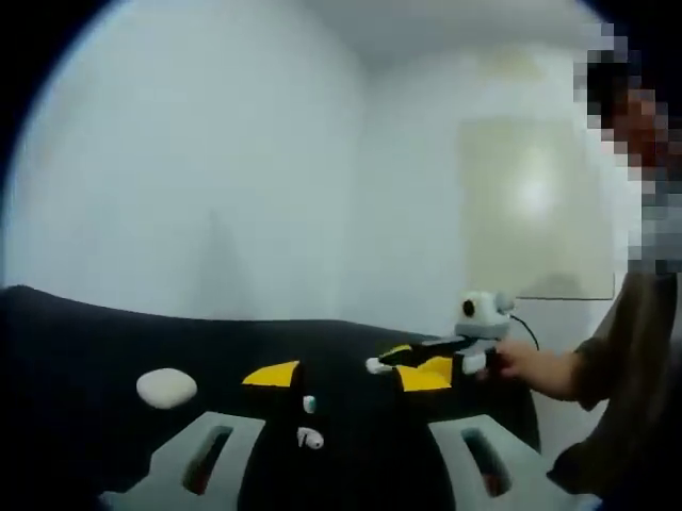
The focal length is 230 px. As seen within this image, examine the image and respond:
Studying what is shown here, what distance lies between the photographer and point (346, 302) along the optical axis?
3.122 feet

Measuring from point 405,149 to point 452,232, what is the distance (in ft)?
1.421

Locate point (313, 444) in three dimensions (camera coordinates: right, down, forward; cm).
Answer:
(-2.5, 13.4, 12.5)

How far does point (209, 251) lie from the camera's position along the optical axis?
521 millimetres

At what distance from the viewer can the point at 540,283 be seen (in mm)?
518

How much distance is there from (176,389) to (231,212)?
1.777ft

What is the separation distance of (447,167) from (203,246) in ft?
2.860

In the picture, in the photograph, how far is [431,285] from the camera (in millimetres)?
753

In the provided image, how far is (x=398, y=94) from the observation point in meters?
0.940

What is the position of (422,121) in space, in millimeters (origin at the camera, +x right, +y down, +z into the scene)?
(339, -640, 844)

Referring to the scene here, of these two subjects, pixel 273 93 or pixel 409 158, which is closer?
pixel 273 93

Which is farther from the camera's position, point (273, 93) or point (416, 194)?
point (416, 194)

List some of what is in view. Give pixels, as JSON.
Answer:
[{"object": "black desk", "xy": [85, 341]}]

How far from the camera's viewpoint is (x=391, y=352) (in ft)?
0.902

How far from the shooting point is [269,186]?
662 mm

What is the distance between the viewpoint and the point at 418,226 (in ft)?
2.661

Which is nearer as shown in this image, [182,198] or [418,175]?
[182,198]

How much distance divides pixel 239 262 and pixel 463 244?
71.8cm
